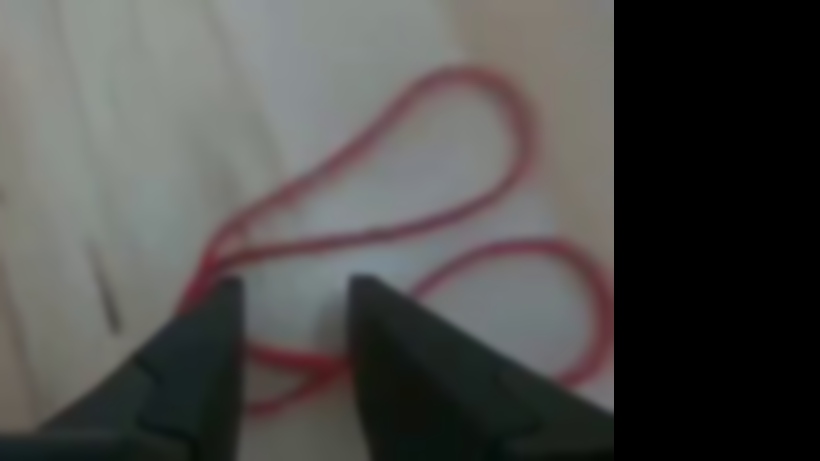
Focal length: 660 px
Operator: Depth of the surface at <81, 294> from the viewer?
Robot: ~11.2 cm
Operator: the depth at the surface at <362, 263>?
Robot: ~12.0 cm
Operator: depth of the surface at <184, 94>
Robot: ~12.3 cm
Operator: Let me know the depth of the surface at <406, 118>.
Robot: ~12.8 cm
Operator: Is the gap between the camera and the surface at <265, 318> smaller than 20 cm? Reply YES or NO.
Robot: YES
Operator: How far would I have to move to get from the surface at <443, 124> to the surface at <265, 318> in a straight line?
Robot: ~5.0 cm
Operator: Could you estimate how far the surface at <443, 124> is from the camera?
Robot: ~12.8 cm
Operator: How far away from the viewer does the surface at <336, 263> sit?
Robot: ~11.9 cm
